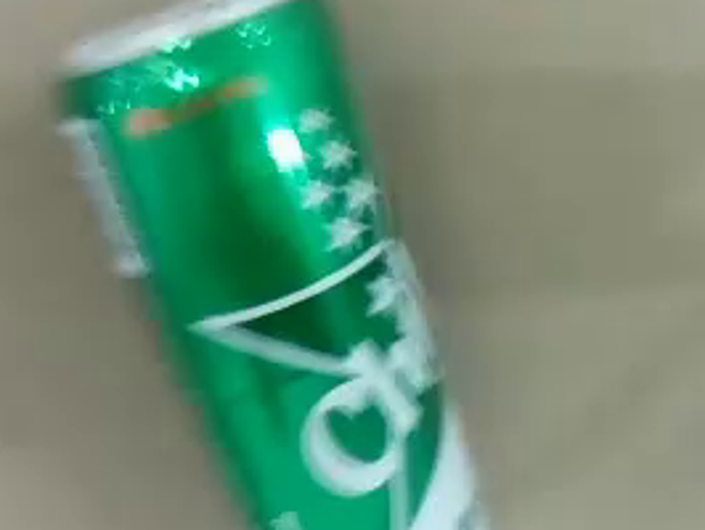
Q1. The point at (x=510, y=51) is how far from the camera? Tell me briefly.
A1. Somewhere near 20.6cm.

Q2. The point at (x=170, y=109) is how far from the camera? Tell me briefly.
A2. Somewhere near 14.8cm.

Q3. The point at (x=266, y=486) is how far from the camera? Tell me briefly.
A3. Somewhere near 17.6cm.

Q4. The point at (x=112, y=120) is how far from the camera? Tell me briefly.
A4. Somewhere near 15.0cm.

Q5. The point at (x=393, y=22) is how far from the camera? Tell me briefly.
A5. Somewhere near 20.1cm.

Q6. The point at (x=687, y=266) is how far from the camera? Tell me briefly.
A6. Somewhere near 23.0cm.

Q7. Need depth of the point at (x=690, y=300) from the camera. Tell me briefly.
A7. Roughly 23.3cm from the viewpoint.

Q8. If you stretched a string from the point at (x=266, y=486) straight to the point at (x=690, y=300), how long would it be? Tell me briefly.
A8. It's about 12.1cm.

